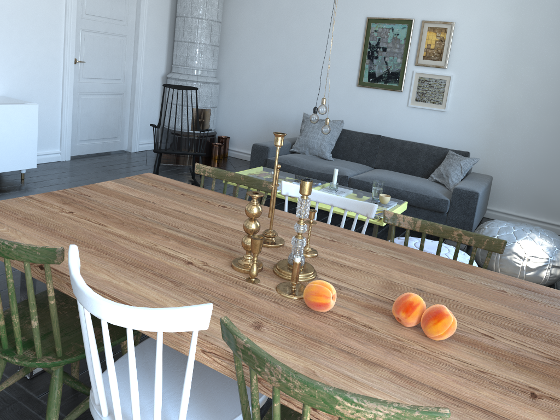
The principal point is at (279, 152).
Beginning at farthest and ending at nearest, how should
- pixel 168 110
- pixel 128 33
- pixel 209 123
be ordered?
pixel 209 123 > pixel 168 110 > pixel 128 33

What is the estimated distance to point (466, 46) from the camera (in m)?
5.17

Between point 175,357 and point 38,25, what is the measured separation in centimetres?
451

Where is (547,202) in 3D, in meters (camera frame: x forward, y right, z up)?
(4.93, 2.74, -0.51)

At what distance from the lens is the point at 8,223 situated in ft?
5.38

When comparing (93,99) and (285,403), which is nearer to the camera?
(285,403)

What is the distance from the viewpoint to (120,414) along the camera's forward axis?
1162 mm

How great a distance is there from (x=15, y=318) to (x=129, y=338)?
0.52 metres

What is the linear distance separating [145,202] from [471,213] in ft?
10.3

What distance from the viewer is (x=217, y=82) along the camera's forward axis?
6537 millimetres

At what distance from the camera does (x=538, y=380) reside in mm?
1113

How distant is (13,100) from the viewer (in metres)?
8.58

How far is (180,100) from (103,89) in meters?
0.98

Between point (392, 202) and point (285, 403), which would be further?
point (392, 202)

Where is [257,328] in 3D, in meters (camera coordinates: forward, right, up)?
(1.18, -0.05, -0.43)

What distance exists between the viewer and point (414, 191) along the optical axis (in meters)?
4.44

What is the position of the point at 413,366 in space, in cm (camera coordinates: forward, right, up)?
(111, 31, -49)

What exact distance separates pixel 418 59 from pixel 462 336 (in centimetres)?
456

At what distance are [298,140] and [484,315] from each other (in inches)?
164

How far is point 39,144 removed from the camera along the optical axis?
5.20 m

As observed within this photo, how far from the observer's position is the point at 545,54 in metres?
4.82

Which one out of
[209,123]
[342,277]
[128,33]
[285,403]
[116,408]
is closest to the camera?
[285,403]
